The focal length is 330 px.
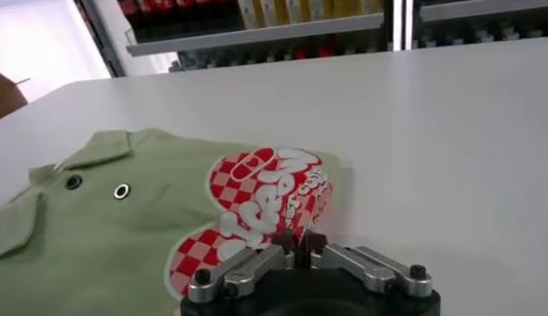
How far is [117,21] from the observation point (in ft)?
6.357

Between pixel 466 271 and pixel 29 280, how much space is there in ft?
0.959

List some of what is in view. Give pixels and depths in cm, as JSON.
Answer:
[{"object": "shirt", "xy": [120, 231], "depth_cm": 25.2}]

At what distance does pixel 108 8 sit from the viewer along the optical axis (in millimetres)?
1904

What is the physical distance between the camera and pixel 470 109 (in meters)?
0.323

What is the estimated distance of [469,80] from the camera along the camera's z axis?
1.202 feet

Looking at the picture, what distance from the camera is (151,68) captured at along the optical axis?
2037mm

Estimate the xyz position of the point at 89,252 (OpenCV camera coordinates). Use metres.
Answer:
(-0.132, 0.068, 0.240)

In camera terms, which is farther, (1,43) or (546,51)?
(1,43)

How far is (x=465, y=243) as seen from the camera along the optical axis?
0.672 feet

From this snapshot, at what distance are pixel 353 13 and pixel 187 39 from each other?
1.792 feet

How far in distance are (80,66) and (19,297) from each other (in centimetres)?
238.0

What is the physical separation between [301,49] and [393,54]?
76.0 centimetres

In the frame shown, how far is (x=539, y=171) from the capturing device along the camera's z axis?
23.8 centimetres

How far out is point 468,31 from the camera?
1049mm

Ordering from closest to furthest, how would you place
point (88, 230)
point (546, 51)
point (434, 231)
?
1. point (434, 231)
2. point (88, 230)
3. point (546, 51)

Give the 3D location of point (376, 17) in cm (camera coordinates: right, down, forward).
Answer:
(28.9, -39.5, 92.0)

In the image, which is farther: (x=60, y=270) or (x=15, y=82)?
(x=15, y=82)
